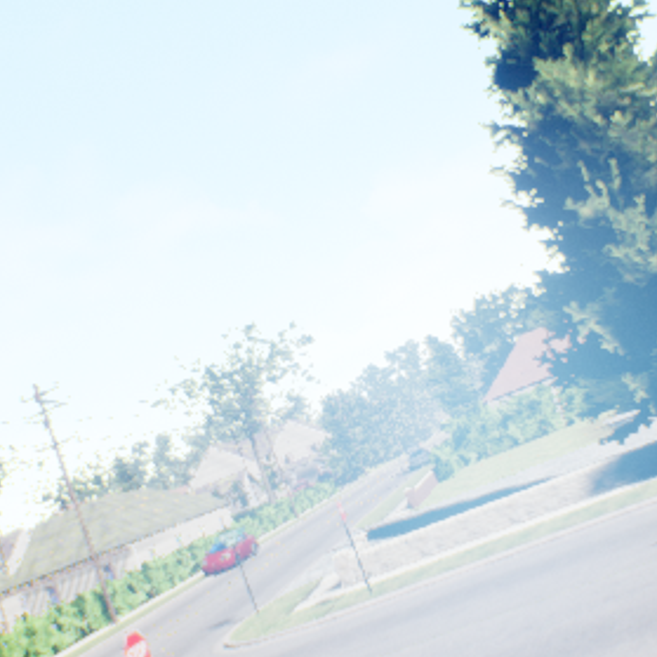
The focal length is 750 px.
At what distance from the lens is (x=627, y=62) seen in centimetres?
1858

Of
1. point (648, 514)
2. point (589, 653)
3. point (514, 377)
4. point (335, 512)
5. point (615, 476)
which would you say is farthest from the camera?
point (514, 377)

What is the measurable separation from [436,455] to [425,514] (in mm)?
13340

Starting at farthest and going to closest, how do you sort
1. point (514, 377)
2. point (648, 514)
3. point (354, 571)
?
point (514, 377)
point (354, 571)
point (648, 514)

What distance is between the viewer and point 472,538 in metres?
19.3

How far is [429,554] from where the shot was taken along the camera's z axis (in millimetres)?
19560

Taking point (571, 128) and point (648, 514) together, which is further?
point (571, 128)

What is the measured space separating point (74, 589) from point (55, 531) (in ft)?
21.4

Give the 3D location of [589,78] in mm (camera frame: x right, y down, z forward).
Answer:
(6383, -6010, 18239)

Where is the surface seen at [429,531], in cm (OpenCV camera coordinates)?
(272, 540, 1959)

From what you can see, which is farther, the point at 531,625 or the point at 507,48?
the point at 507,48

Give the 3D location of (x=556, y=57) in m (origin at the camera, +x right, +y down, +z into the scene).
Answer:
(6.21, -7.25, 20.35)

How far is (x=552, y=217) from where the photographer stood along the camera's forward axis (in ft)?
66.5

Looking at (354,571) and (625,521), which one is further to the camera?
(354,571)

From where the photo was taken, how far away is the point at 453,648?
1124cm

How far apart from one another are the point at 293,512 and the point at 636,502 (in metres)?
53.9

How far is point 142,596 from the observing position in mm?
39395

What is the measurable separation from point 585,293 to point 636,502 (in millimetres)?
6416

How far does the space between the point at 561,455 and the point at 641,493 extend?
15.7m

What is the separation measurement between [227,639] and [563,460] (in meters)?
16.4

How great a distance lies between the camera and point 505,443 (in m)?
47.5

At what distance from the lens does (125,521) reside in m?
62.3

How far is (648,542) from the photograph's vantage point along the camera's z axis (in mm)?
12730
